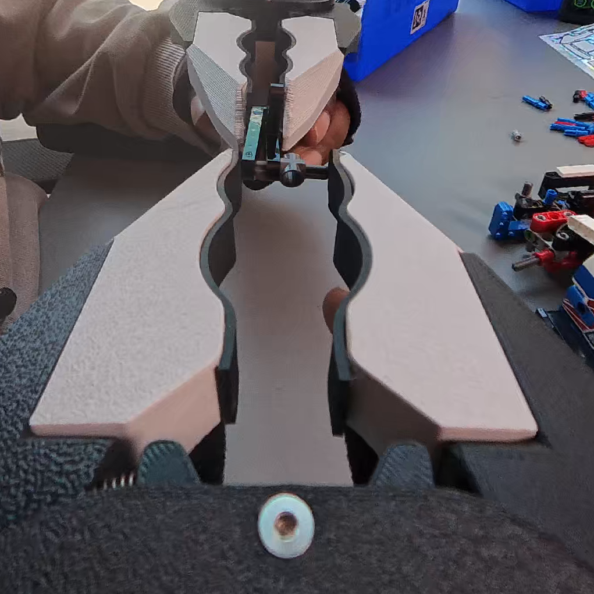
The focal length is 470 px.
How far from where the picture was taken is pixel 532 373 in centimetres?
7.5

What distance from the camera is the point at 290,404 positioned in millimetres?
219

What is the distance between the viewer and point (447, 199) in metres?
0.306

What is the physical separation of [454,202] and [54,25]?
0.317 meters

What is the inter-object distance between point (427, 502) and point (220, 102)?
0.450 ft

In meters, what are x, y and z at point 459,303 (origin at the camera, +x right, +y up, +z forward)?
(0.029, 0.000, 0.084)

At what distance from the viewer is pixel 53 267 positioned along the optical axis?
0.912 feet

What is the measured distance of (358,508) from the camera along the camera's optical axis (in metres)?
0.057

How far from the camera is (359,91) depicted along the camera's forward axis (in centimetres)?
41.6

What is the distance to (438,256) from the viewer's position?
0.093 m

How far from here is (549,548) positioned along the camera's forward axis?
5.5cm

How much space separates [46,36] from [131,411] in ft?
1.193

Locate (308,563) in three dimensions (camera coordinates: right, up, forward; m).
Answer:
(0.001, -0.025, 0.054)

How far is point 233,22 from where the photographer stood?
0.625ft

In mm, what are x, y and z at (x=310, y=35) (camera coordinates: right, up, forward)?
(7, 114, 184)
